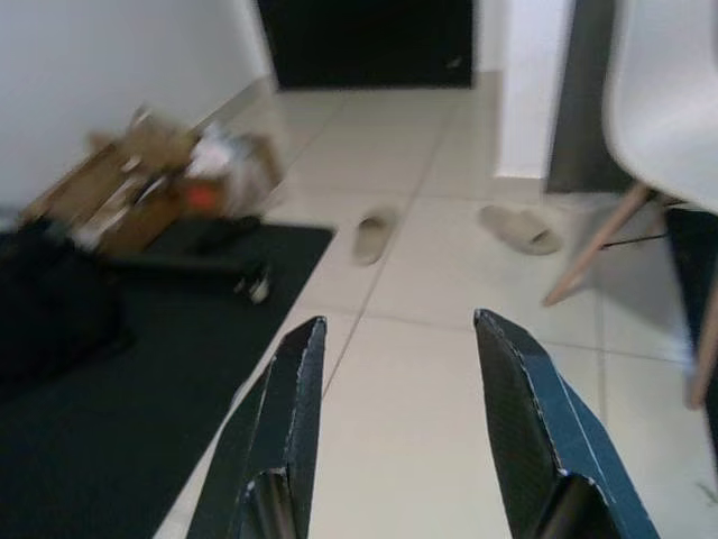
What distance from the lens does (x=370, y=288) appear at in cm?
108.4

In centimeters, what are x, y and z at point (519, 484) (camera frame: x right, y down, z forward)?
(2.7, 3.8, 7.8)

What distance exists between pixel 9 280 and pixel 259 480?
3.651 ft

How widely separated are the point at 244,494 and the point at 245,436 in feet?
0.034

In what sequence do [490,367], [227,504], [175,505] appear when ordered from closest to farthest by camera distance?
[227,504]
[490,367]
[175,505]

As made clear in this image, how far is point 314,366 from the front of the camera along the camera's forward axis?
94 mm

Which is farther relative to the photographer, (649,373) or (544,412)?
(649,373)

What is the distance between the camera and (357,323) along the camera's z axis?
1.011 meters

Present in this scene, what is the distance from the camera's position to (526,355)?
84 mm

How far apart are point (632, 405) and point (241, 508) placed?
2.993 feet

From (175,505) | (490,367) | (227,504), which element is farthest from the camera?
(175,505)

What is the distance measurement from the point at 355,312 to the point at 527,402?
0.962m

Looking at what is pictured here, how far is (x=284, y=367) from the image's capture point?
84 mm

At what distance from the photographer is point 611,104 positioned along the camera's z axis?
687 mm

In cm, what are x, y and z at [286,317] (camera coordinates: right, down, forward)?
(-17.9, 11.6, 104.9)

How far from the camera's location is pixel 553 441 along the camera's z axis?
6.9cm

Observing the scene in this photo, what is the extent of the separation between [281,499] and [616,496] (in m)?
0.047

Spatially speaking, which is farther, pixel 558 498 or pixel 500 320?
pixel 500 320

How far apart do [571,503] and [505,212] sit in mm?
1193

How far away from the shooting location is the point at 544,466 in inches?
2.73

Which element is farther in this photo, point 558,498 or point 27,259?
point 27,259

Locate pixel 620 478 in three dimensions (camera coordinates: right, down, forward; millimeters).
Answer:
(37, 30, 64)

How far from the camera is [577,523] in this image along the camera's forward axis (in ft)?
0.223
